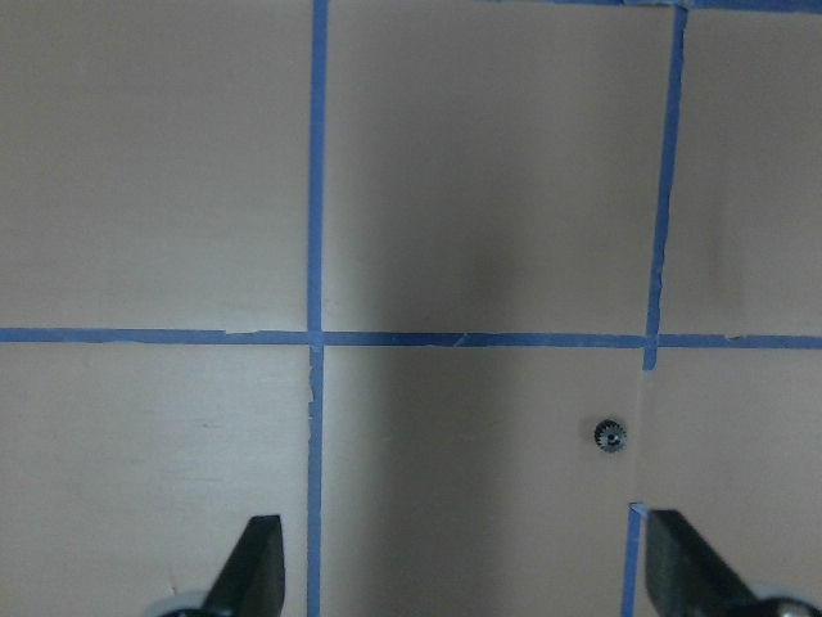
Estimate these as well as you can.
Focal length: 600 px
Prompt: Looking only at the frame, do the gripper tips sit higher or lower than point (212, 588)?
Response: higher

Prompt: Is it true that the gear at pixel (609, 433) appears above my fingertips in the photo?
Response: yes

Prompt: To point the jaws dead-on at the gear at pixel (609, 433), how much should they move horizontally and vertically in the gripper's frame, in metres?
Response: right: 0.127 m; down: 0.062 m

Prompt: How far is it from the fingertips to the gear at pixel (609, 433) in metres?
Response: 0.303 m

